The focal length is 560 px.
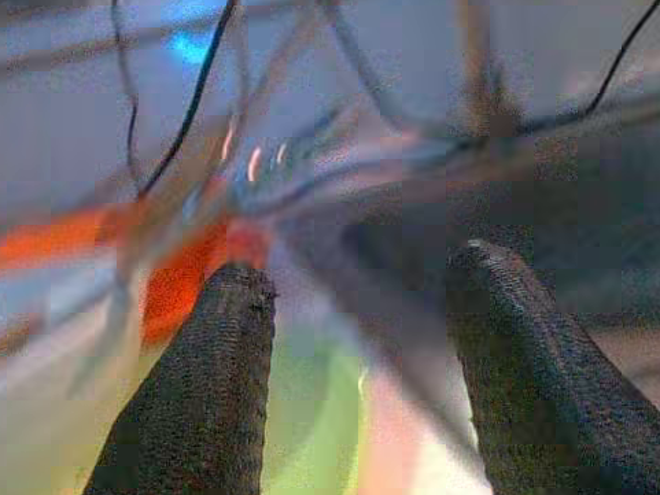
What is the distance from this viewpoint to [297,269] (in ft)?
1.23

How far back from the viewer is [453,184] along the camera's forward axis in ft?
1.67

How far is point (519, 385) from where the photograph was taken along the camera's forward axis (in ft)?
0.24

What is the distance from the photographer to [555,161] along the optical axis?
51.3 centimetres

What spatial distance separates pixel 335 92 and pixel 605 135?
264 millimetres

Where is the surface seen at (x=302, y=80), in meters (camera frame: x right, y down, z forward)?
(-0.029, -0.166, 0.546)

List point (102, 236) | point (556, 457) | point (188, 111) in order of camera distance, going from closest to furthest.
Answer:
point (556, 457)
point (102, 236)
point (188, 111)

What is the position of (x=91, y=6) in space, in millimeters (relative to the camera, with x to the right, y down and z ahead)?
(-211, -213, 476)

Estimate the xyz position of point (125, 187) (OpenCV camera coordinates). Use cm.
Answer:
(-19.7, -5.7, 52.0)

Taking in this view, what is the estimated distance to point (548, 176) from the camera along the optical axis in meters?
0.51

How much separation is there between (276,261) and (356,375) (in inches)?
8.87

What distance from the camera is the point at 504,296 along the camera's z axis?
8.1 cm

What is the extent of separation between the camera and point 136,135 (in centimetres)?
51.6

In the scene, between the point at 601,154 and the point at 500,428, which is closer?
the point at 500,428

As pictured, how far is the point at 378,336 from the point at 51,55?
412mm

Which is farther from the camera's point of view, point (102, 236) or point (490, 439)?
point (102, 236)

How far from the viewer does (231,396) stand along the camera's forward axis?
6.8 centimetres

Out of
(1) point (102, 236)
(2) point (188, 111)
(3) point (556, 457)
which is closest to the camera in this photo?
(3) point (556, 457)

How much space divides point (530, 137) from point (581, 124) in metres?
0.06

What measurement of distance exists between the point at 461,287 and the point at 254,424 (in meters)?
0.04

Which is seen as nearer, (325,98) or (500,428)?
(500,428)

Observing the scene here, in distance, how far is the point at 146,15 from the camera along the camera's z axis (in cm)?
49.0
